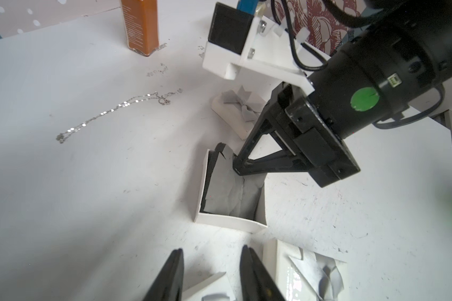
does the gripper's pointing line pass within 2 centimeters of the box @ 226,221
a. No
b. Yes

a. No

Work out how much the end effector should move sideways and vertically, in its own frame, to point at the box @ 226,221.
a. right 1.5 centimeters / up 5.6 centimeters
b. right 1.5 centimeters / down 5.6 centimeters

b. right 1.5 centimeters / down 5.6 centimeters

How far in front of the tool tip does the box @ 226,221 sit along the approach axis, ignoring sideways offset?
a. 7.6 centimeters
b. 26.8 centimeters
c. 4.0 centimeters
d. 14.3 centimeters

a. 7.6 centimeters

